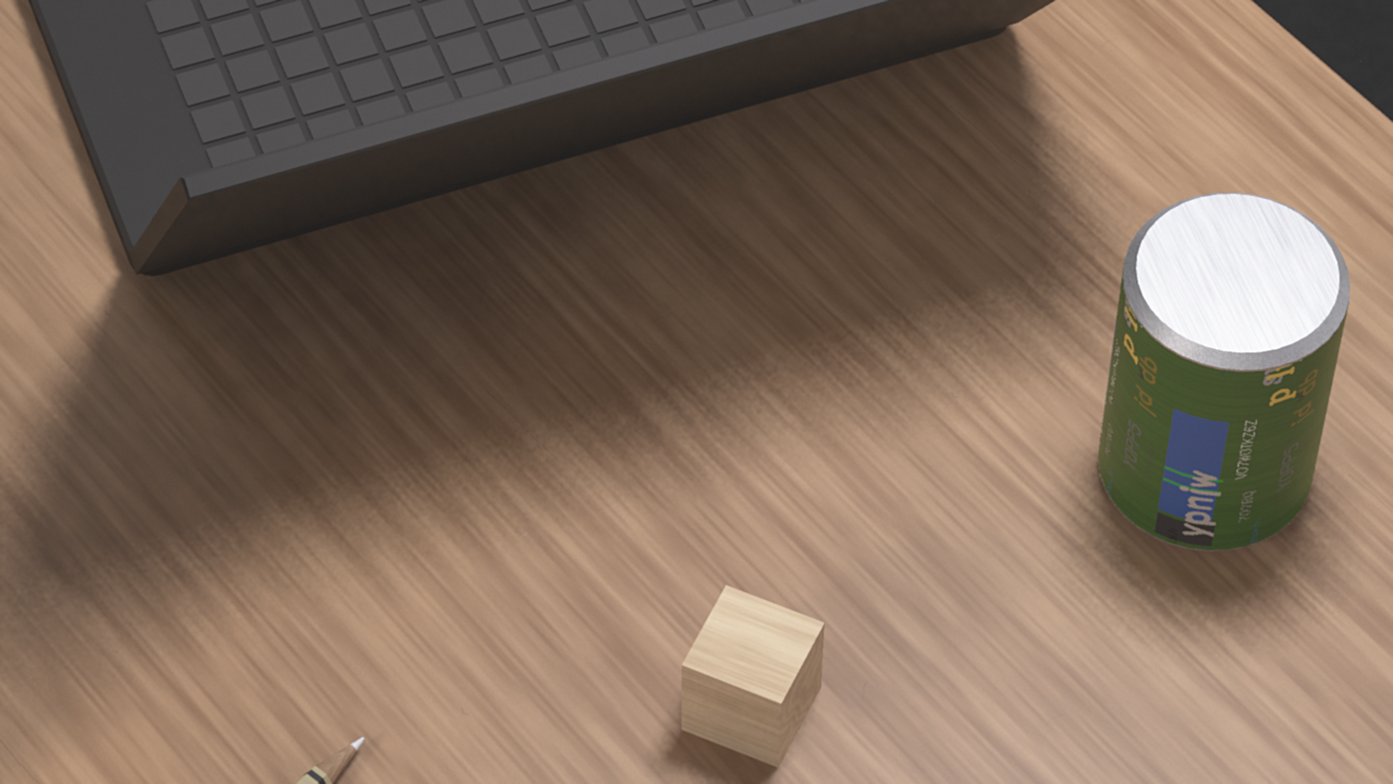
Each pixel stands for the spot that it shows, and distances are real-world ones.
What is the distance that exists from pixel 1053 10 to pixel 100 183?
1.185 ft

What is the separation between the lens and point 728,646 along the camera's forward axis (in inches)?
55.14

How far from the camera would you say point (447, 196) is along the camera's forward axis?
5.131 feet

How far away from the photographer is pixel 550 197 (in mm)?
1564

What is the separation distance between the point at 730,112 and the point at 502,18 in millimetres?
92

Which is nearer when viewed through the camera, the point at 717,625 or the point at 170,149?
the point at 717,625

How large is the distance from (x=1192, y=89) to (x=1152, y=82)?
0.59 inches

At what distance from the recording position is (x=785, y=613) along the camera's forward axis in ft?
4.621

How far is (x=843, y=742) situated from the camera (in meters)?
1.424

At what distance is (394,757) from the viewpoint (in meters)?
1.420

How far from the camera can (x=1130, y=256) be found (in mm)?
1411

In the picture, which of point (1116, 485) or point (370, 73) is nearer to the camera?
point (1116, 485)

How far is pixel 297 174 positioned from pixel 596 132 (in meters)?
0.201

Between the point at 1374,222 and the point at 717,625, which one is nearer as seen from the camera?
the point at 717,625

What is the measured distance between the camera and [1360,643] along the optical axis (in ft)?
4.755

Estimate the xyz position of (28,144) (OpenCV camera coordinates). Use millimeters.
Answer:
(-244, -90, 1578)

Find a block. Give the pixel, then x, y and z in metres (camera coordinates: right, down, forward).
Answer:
[751, 676], at (0.018, 0.092, 1.394)

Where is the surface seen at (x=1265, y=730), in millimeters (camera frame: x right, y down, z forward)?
(188, 112, 1428)
